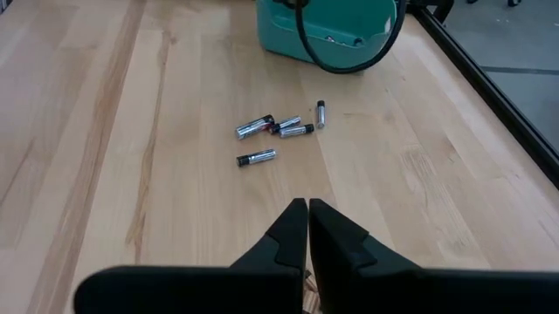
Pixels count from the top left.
Going 4 inches along the direction the fingers point: short of the silver battery at (293, 131) still?
yes

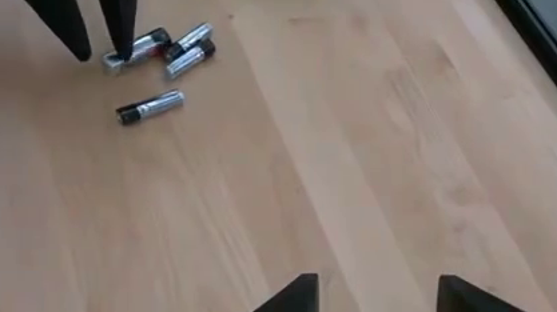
Going 18 inches along the direction the fingers point: short of the silver battery at (202, 51) still?
no

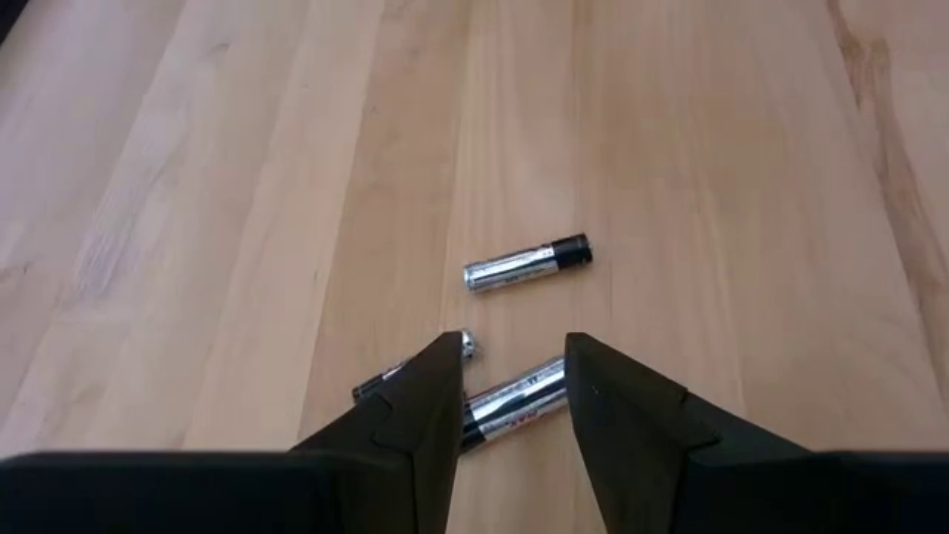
Going 1.3 inches along the direction the fingers point: short of the silver Energizer battery at (536, 261) still?
yes

